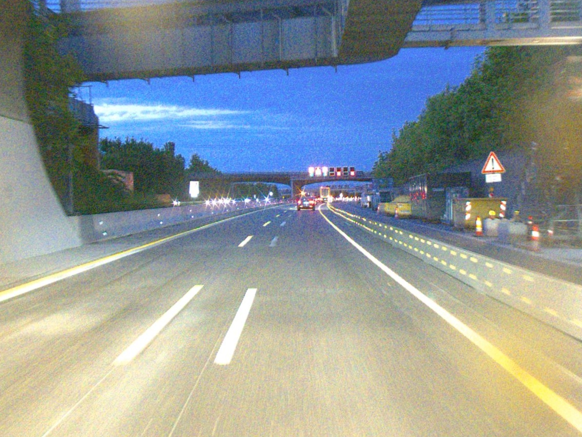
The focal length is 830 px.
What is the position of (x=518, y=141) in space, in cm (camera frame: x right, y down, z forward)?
(1123, -362, 4058)

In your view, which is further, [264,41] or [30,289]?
[264,41]

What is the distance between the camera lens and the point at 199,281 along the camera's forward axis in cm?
1485

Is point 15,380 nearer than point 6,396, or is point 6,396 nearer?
point 6,396

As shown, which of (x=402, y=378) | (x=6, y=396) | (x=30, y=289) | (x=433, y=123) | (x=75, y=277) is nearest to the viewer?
(x=6, y=396)

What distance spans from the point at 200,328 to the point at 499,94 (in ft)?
123

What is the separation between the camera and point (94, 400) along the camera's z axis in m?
6.26

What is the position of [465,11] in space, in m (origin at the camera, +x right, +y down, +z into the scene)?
(6.13, -6.94, 28.73)

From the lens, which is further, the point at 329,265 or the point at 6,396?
the point at 329,265

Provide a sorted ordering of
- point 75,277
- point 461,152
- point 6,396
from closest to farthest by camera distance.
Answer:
point 6,396 < point 75,277 < point 461,152

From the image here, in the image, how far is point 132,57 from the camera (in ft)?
80.3

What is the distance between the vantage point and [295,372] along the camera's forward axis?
7243mm

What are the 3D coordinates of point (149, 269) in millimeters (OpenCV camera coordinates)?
(-2899, 999, 17086)

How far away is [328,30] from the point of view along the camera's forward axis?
22665 mm

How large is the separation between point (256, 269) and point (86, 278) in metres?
3.65

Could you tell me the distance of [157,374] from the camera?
711 centimetres

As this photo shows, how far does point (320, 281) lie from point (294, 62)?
10184 mm

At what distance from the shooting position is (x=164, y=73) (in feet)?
78.9

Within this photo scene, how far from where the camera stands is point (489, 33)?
27611mm

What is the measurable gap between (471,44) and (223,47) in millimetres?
9899

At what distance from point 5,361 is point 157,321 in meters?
2.66

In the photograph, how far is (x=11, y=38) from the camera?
1572 cm

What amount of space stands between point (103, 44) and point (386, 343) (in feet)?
60.7
